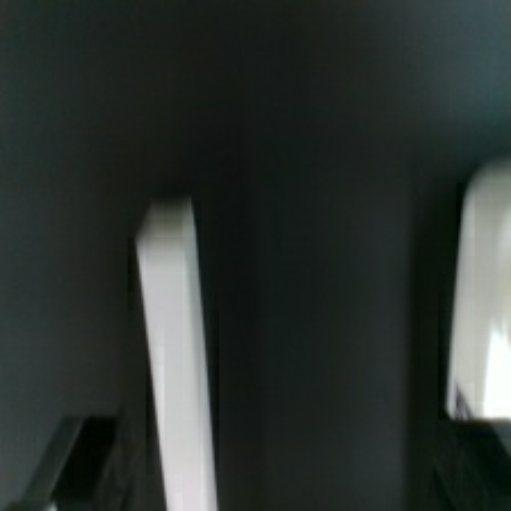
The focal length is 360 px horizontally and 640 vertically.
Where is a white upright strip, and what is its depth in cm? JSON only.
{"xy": [172, 343], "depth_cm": 18.6}
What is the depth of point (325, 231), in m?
0.192
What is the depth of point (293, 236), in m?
0.192
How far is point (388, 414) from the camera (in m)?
0.213
